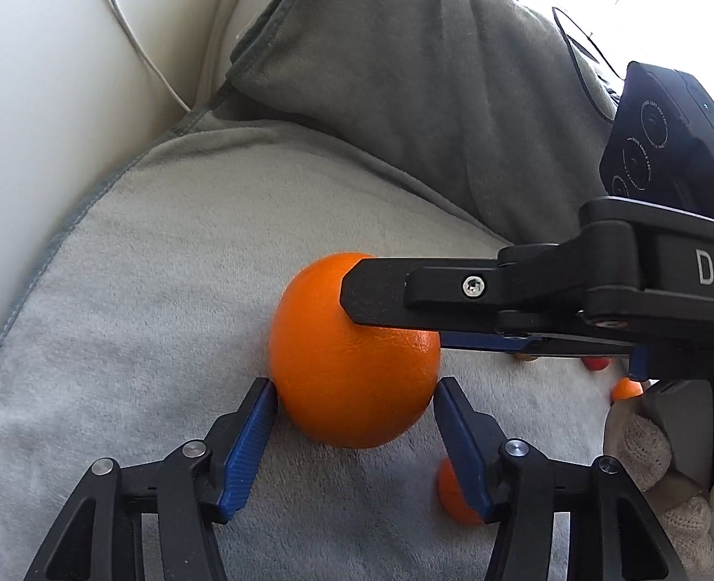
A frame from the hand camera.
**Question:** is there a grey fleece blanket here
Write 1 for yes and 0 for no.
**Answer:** 1

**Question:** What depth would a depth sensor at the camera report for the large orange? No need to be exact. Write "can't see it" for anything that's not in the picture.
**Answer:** Around 9 cm.

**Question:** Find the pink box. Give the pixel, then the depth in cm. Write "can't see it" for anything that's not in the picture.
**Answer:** can't see it

